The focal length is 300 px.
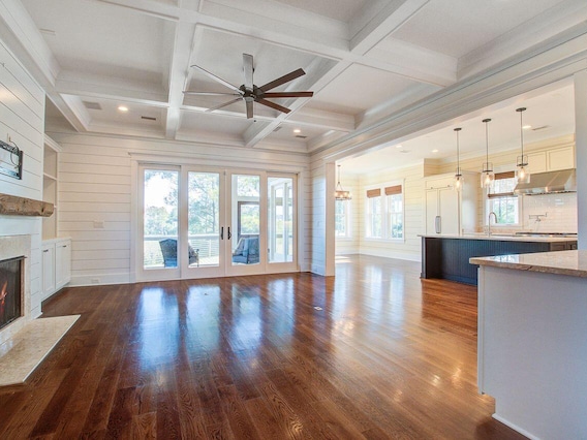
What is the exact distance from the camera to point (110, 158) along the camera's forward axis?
220 inches

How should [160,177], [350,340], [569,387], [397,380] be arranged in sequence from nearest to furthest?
1. [569,387]
2. [397,380]
3. [350,340]
4. [160,177]

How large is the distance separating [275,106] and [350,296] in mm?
3046

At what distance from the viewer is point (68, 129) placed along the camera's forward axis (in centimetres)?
528

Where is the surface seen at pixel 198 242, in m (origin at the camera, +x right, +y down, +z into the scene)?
(-2.00, 0.47, 6.32)

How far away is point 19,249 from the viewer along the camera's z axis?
3.07 metres

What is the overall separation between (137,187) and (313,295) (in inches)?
156

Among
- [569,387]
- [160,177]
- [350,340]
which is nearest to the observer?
[569,387]

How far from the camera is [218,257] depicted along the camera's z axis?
21.4ft

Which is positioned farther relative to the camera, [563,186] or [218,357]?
[563,186]

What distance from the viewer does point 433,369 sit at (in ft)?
8.06

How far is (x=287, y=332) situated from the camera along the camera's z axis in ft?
10.7

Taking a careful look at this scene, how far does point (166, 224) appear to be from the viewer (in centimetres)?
605

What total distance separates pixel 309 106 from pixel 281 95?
5.65 feet

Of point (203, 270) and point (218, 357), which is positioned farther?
point (203, 270)

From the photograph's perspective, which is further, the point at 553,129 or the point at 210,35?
the point at 553,129

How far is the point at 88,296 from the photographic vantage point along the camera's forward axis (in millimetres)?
4603

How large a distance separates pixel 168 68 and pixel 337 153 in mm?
3753

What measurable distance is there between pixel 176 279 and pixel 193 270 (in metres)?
0.39

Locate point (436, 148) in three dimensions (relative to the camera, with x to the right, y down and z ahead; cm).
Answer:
(370, -187, 810)

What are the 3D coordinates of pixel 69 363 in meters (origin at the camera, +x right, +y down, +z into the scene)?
(-1.87, 1.19, 2.45)

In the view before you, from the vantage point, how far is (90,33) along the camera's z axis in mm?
3025

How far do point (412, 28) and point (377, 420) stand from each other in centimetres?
345
